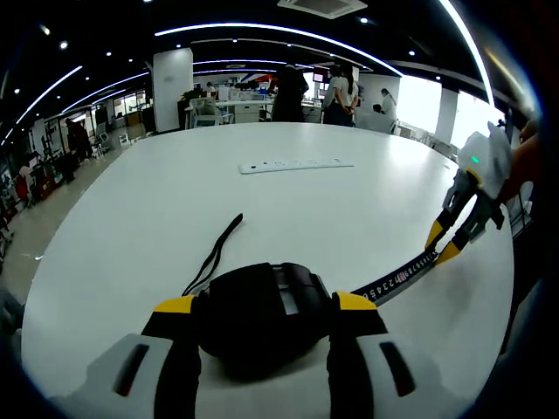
How far from the camera would you say the surface at (193, 220) is?
~0.243 m
From where the camera is, is the surface at (147, 175) the more distant one compared to the surface at (175, 271)? Write 1 for yes and 0 for no.
1
Find the depth of the surface at (226, 126).
~0.799 m
Is the surface at (290, 192) nearer than 0.2 m to the camera or not? Write 1 for yes and 0 for no.
0
From where this photo was taken, how far away is the surface at (326, 219)?
~0.256 m
What's the distance from my viewpoint to the surface at (399, 229)?
~0.244 m
